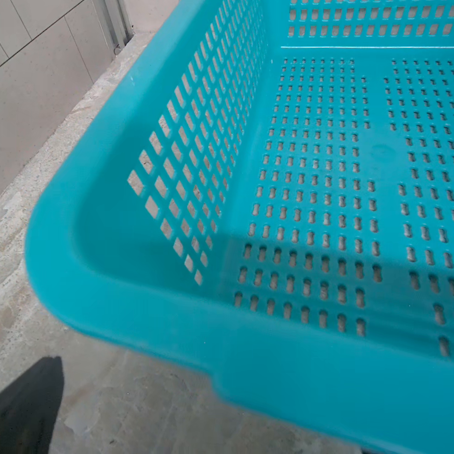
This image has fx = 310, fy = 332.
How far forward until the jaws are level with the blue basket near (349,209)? Around 103 mm forward.
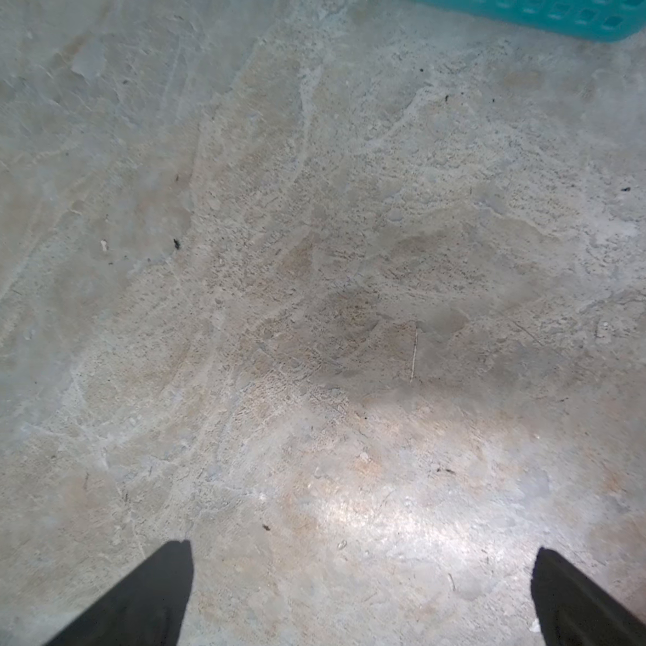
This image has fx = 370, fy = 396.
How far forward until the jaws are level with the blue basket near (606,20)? Around 118 mm forward.
